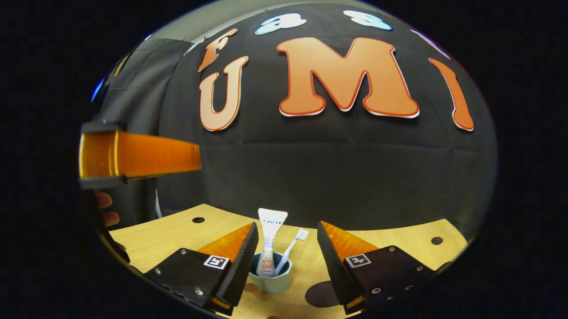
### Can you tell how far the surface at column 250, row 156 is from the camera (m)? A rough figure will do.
0.42 m.

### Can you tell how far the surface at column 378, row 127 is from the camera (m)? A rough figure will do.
0.27 m.

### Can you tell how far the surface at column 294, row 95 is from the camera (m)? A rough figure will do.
0.32 m.

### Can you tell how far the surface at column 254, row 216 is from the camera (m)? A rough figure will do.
0.48 m.

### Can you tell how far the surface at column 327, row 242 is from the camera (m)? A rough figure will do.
0.10 m.

